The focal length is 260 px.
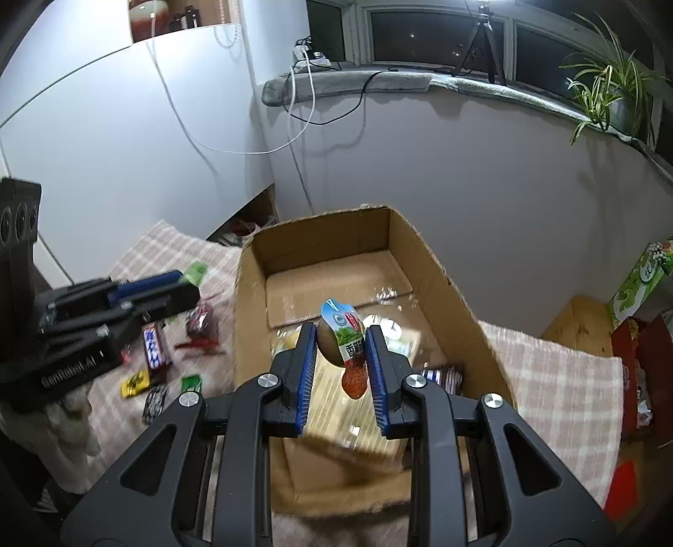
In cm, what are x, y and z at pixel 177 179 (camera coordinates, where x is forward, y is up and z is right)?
(46.4, 18.9, -35.0)

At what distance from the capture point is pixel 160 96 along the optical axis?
0.343m

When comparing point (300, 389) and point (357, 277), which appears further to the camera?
point (357, 277)

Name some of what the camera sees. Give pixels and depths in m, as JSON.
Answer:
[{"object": "cardboard box", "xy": [319, 235], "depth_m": 0.286}]

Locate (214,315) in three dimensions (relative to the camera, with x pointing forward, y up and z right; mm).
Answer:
(260, -55, -136)

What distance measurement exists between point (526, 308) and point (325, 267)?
25.52 inches

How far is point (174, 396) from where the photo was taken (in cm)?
19.8

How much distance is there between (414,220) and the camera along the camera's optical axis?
0.618 metres

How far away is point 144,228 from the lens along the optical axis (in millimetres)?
426

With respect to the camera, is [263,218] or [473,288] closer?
[473,288]

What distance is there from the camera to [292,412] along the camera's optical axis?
0.070 metres

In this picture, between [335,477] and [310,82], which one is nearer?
[335,477]

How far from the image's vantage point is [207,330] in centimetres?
23.1

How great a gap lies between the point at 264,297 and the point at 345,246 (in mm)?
109

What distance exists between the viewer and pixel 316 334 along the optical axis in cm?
11.4

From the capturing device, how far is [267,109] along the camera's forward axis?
0.583 m

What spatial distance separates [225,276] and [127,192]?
310mm

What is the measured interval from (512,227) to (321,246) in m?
0.464
